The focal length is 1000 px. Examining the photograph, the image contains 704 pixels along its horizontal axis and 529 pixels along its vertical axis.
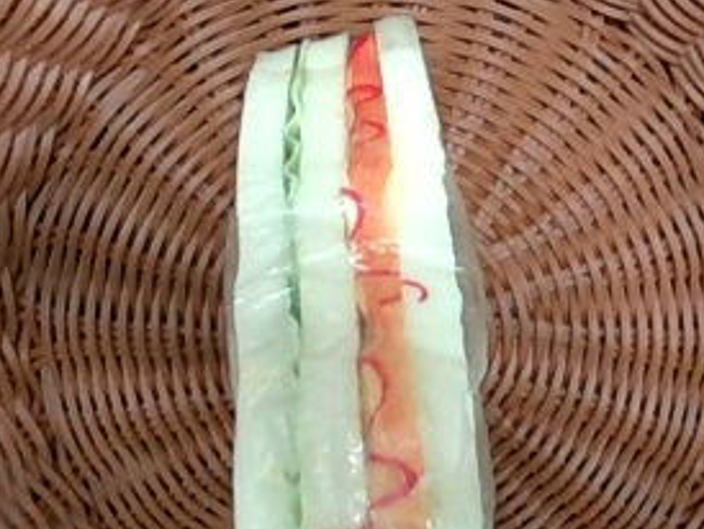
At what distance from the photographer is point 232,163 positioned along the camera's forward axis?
0.289 m

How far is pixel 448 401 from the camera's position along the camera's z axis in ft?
0.653

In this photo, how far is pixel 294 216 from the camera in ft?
0.749

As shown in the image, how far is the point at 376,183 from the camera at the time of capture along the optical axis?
228 millimetres

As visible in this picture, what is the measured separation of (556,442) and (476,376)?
9.5 centimetres

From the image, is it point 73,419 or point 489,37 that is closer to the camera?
point 489,37

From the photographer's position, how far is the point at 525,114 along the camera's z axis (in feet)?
0.927

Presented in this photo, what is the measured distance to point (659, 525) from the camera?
0.300 meters

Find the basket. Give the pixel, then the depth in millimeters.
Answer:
(687, 119), 283 millimeters

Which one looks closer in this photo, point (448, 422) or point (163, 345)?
point (448, 422)

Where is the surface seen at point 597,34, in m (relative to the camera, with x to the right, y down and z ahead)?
(0.070, -0.065, 0.280)

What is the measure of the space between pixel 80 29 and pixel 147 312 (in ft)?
0.271

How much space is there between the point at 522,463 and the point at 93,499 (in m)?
0.132

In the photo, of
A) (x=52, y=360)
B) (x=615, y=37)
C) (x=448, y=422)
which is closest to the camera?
(x=448, y=422)

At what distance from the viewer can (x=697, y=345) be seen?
0.950ft

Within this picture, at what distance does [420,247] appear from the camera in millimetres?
218

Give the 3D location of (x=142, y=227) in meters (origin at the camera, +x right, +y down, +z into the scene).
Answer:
(-0.060, -0.011, 0.294)
